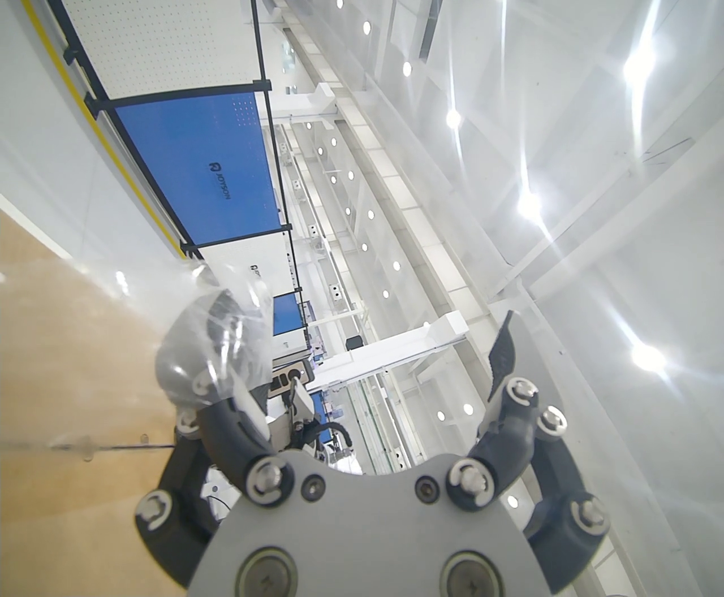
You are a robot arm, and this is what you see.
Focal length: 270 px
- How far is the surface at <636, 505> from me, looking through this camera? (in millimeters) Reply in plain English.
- In camera coordinates, the surface at <636, 505> has a depth of 3899 millimeters.
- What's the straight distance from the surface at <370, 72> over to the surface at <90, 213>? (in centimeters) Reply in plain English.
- The actual distance between the surface at <370, 72> and the surface at <90, 213> is close to 855.3 centimeters.
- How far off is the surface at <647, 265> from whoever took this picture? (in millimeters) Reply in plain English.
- The range from the camera to the surface at <647, 265> is 3628 millimeters.
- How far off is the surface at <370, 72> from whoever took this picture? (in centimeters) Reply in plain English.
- Along the camera's viewing axis, the surface at <370, 72> is 736.7 centimeters out.
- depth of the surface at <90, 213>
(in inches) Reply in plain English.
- The surface at <90, 213> appears at a camera distance of 55.4 inches.
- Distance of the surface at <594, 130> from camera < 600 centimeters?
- Yes.
